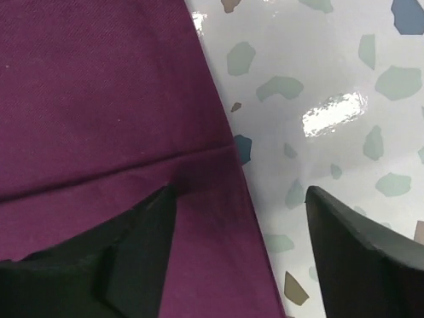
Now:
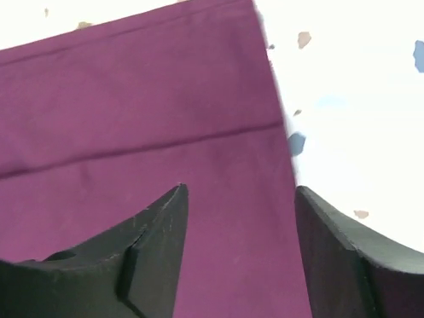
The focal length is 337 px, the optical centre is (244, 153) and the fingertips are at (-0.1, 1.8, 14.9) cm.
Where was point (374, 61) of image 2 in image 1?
[337, 23]
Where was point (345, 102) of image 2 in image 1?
[301, 86]
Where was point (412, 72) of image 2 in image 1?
[390, 36]
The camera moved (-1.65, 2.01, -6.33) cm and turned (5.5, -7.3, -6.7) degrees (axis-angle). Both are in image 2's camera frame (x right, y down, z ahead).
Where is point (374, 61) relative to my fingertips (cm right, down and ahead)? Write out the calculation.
In image 1: (337, 23)
Lens distortion: small
Without the rotation = (337, 23) rotated by (-5.5, 7.3, 6.7) degrees = (395, 68)
Shift in x = 395 - 374 = 21 px
Pixels from centre = 395 - 244 = 151 px
Depth = (focal length · move right - pixels from centre · move ahead) / shift = (337 · (-1.65) - 151 · (-6.33)) / 21 = (-556.05 - (-955.83)) / 21 = 399.78 / 21 = 19.0 cm
Right of the camera = (x - centre x) · depth / focal length = (374 - 244) · 19.0 / 337 = 7.3 cm
Down from the camera = (y - centre y) · depth / focal length = (61 - 153) · 19.0 / 337 = -5.2 cm
From the fingertips = (right, down, depth) - fingertips = (7.3, -5.2, 19.0) - (-0.1, 1.8, 14.9) = (7.4, -7.0, 4.1) cm
Between the fingers? no
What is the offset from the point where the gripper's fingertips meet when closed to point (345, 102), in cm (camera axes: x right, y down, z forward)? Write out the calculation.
In image 1: (301, 86)
Lens distortion: small
Without the rotation = (301, 86) rotated by (-5.5, 7.3, 6.7) degrees = (351, 127)
Shift in y = 127 - 102 = 25 px
Pixels from centre = 127 - 153 = -26 px
Depth = (focal length · move down - pixels from centre · move ahead) / shift = (337 · 2.01 - (-26) · (-6.33)) / 25 = (677.37 - 164.58) / 25 = 512.79 / 25 = 20.5 cm
Right of the camera = (x - centre x) · depth / focal length = (345 - 244) · 20.5 / 337 = 6.1 cm
Down from the camera = (y - centre y) · depth / focal length = (102 - 153) · 20.5 / 337 = -3.1 cm
From the fingertips = (right, down, depth) - fingertips = (6.1, -3.1, 20.5) - (-0.1, 1.8, 14.9) = (6.2, -4.9, 5.6) cm
Between the fingers? no
